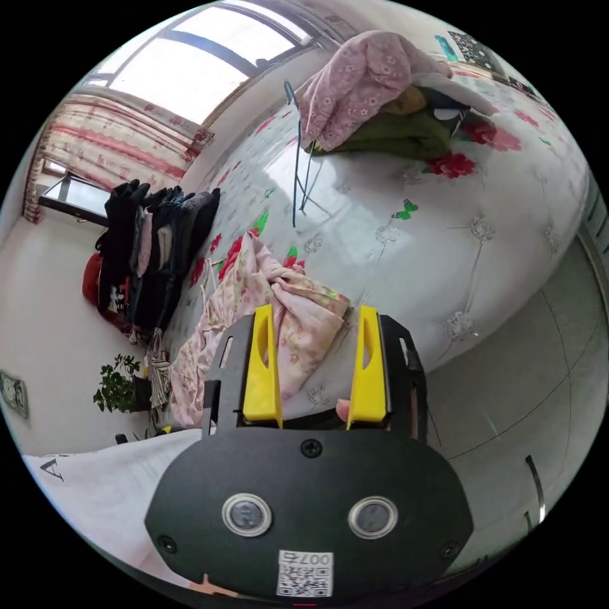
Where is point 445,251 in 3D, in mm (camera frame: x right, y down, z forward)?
(155, -64, 154)

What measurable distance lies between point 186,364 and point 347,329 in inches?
19.80

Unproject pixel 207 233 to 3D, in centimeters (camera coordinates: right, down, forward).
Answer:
(-43.7, -34.4, 69.3)

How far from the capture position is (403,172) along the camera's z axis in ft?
0.657

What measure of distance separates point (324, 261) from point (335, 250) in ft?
0.074

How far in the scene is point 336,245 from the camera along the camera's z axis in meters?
0.245

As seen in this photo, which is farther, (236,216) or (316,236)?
(236,216)

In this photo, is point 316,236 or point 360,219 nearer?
point 360,219

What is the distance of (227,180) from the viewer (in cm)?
81.0

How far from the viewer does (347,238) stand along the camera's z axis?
0.237m

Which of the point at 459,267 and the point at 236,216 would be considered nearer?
the point at 459,267

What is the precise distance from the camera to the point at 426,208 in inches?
6.81

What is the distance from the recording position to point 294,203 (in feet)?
1.074

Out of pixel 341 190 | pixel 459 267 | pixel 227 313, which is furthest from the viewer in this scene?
pixel 227 313

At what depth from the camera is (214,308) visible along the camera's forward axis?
16.19 inches

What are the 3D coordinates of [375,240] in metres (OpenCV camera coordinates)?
(0.092, -0.089, 0.209)

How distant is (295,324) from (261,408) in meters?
0.171

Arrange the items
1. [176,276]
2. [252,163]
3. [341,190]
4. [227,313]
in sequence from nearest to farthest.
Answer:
1. [341,190]
2. [227,313]
3. [252,163]
4. [176,276]

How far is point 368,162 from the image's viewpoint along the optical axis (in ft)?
0.801

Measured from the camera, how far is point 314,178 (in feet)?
1.040

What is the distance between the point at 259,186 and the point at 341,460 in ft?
2.102

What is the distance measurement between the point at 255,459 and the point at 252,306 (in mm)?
278

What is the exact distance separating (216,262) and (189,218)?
0.289 metres
